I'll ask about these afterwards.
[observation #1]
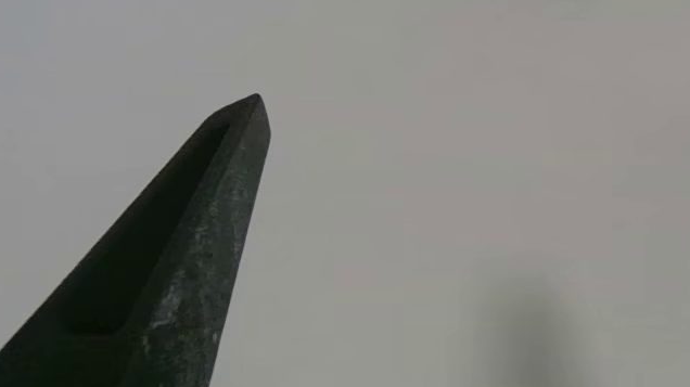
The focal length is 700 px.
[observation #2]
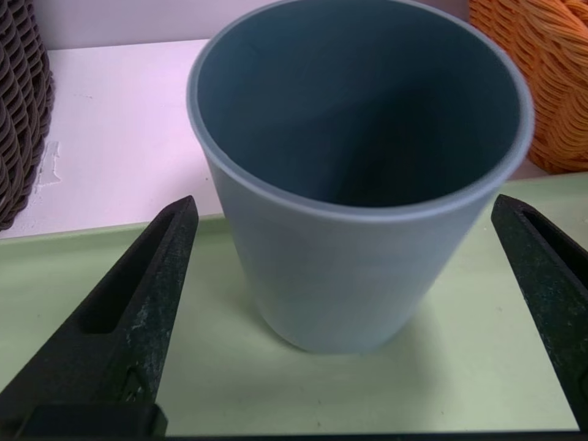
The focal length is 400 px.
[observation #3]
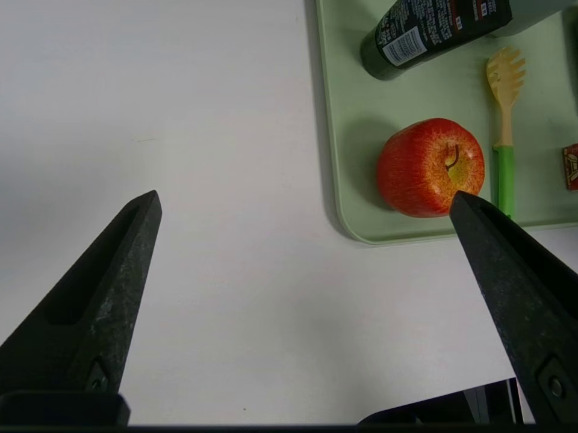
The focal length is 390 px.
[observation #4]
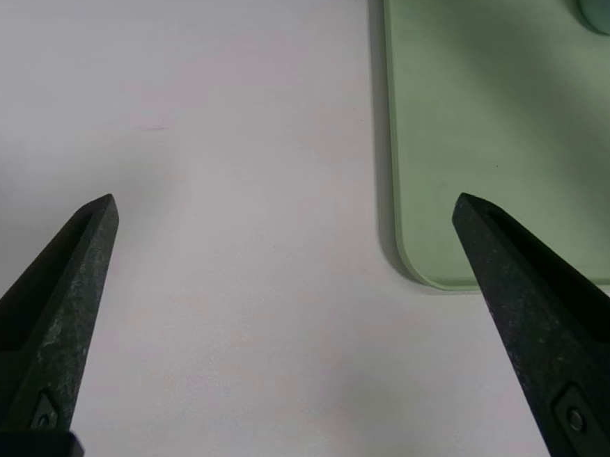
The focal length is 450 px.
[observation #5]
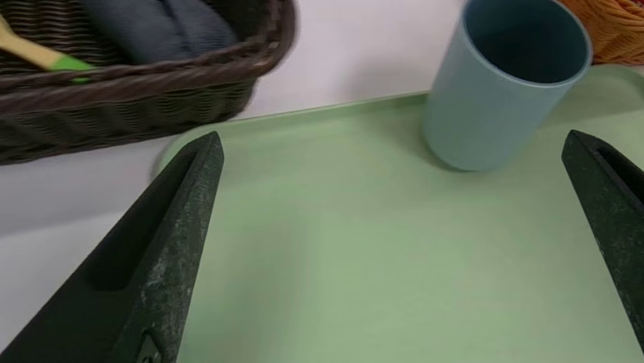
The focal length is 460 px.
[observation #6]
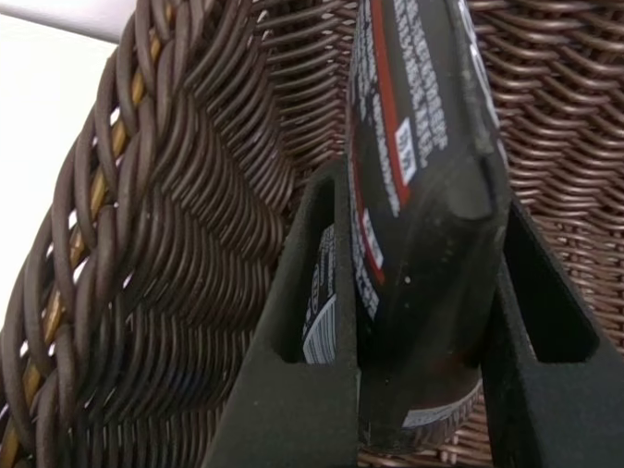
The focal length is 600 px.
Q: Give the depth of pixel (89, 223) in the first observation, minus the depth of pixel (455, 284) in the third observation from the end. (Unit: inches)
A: -2in
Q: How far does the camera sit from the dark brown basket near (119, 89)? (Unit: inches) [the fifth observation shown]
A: 8in
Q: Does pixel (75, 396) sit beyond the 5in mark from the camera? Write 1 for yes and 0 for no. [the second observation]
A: 0
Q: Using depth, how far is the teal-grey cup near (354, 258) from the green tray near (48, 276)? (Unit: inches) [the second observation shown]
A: 6in
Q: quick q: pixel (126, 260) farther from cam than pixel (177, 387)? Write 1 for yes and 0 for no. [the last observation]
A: 0
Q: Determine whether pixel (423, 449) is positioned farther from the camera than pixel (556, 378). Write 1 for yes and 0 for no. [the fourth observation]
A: 1
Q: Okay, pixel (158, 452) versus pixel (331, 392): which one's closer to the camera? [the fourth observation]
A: Pixel (158, 452)
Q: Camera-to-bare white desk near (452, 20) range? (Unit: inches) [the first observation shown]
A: 12in
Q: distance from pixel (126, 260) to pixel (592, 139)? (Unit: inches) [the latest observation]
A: 6in
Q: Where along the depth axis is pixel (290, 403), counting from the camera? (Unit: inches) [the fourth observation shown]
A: 10in
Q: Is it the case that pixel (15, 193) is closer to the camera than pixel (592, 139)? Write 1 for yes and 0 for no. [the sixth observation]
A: 0
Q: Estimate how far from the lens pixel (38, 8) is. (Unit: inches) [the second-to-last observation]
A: 13in
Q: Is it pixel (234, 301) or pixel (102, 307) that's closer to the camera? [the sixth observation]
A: Pixel (102, 307)
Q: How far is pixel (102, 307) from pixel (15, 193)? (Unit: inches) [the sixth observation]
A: 5in
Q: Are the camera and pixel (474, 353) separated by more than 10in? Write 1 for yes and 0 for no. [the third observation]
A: 1
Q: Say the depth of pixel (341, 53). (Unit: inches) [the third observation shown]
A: 14in
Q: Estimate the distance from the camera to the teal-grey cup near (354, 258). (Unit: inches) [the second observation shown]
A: 3in
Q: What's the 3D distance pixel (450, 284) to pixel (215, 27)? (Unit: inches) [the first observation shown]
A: 7in
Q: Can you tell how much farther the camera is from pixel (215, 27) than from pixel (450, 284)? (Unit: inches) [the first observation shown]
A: 4in
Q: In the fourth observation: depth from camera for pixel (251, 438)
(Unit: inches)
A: 10in
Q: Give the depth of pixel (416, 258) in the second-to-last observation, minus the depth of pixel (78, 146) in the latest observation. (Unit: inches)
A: 7in
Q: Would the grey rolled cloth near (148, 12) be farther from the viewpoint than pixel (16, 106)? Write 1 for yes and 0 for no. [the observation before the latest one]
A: 1
